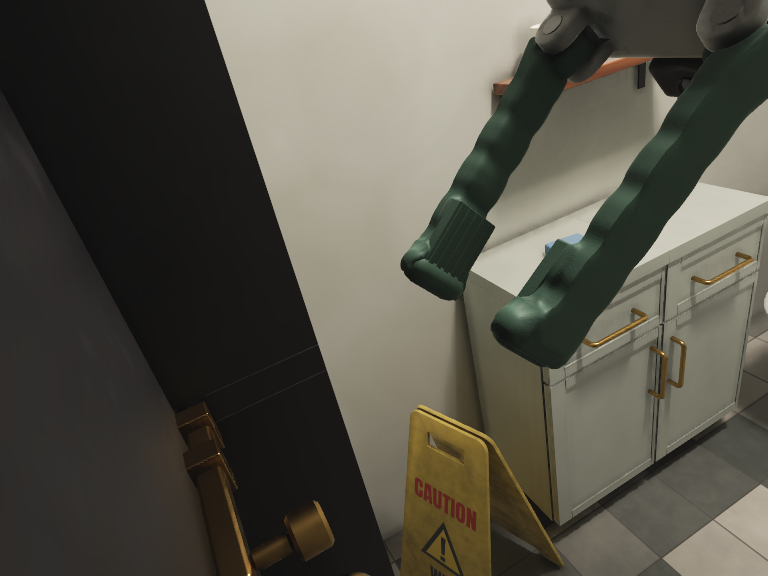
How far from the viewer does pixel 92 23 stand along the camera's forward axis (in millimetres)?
196

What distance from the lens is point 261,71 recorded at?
0.973m

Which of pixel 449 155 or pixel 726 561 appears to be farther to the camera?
pixel 726 561

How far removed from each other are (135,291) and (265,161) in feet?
2.773

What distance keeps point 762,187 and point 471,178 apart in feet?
6.759

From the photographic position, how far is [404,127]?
1142 mm

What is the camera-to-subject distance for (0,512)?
71mm

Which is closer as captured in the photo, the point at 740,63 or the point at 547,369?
the point at 740,63

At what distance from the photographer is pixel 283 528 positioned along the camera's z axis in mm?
329

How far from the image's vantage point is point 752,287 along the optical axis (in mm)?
1420

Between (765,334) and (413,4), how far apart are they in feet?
6.133

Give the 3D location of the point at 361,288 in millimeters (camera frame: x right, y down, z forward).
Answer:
(-53, 1, 1241)

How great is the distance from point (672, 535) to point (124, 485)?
1.680 m

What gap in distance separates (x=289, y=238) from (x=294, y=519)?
3.138 ft

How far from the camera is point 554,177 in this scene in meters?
1.384

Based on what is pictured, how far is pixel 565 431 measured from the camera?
1.267 m

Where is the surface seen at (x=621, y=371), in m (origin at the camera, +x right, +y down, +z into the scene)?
(0.583, 0.205, 1.289)

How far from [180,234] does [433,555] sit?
1235mm

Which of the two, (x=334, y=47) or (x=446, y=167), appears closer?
(x=334, y=47)

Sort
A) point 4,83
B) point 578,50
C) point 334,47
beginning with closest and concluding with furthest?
point 4,83, point 578,50, point 334,47

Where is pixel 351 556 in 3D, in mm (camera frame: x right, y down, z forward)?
(-23, 187, 366)

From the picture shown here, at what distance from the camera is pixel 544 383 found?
3.933 feet

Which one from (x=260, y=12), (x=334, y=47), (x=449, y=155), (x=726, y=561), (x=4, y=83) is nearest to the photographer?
(x=4, y=83)
